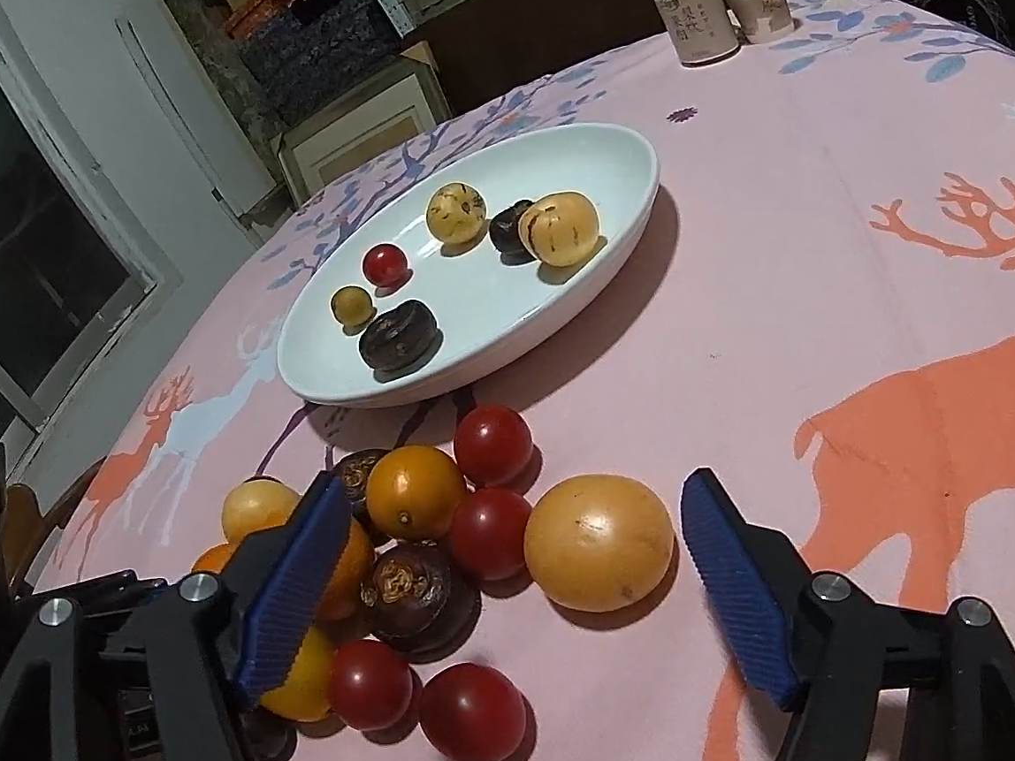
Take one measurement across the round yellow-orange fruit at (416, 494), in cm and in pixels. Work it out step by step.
Actual span: about 3.3 cm
Edges: (416, 445), (416, 539)
Span in the image = 539 - 445 = 94 px
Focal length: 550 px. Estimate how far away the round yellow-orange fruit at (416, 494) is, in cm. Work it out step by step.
Distance = focal length * actual span / span in the image = 550 * 3.3 / 94 = 19.3 cm
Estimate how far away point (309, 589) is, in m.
0.087
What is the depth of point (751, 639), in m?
0.073
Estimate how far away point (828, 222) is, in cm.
21.9
